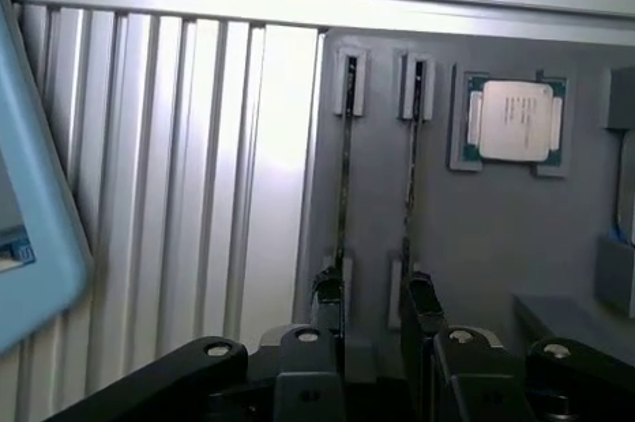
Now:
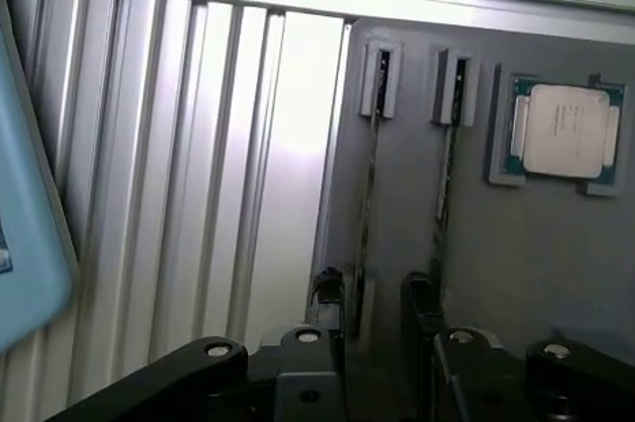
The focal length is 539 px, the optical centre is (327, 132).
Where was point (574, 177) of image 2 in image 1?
[524, 161]
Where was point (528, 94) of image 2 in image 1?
[480, 90]
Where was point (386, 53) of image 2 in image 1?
[353, 59]
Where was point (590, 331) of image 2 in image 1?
[547, 297]
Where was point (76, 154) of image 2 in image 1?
[85, 161]
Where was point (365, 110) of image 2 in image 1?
[338, 110]
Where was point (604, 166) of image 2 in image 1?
[550, 150]
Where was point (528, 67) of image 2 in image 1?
[480, 65]
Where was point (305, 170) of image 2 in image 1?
[289, 166]
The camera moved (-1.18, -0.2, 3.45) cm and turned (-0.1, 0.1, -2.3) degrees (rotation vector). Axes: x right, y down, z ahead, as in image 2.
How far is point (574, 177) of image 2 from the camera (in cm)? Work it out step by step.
Match in image 1: (524, 161)
Lens distortion: small
Without the rotation = (524, 161) rotated by (0.1, -0.1, 2.3) degrees = (522, 168)
Disparity in x = 522 - 574 = -52 px
Pixels from centre = 522 - 327 = 195 px
Depth = (focal length × move right - pixels from centre × move ahead) / disparity = (539 × (-1.18) - 195 × 3.45) / (-52) = (-636.02 - 672.75) / (-52) = -1308.77 / (-52) = 25.2 cm
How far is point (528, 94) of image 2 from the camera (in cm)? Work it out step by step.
Match in image 1: (480, 90)
Lens distortion: small
Without the rotation = (480, 90) rotated by (0.1, -0.1, 2.3) degrees = (481, 95)
Disparity in x = 481 - 528 = -47 px
Pixels from centre = 481 - 327 = 154 px
Depth = (focal length × move right - pixels from centre × move ahead) / disparity = (539 × (-1.18) - 154 × 3.45) / (-47) = (-636.02 - 531.3) / (-47) = -1167.32 / (-47) = 24.8 cm
